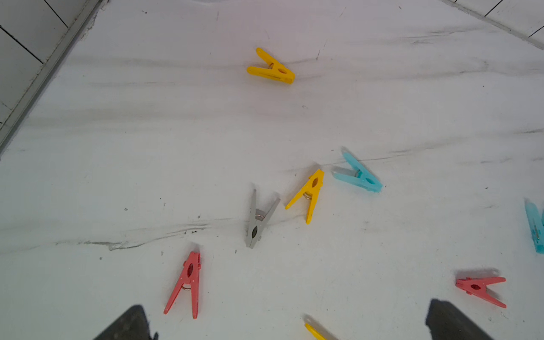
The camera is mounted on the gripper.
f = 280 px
**Question:** What's the camera depth reading for the surface at (x=33, y=16)? Use cm. Digits only.
**Answer:** 31.7

**Question:** Tell me how far it is between the surface at (x=304, y=257) and the surface at (x=479, y=162). Use cm. Digits only.
**Answer:** 25.1

**Question:** Camera-to-surface at (x=479, y=162) range? Use cm. Digits only.
**Answer:** 35.3

